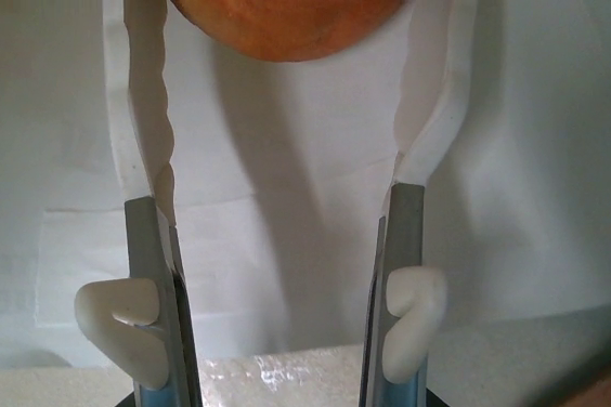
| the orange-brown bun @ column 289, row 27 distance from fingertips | 130 millimetres. |
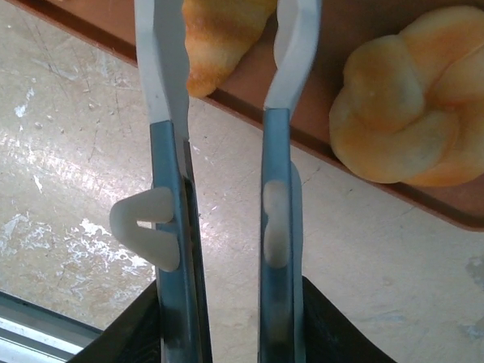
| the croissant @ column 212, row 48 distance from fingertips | 126 millimetres. |
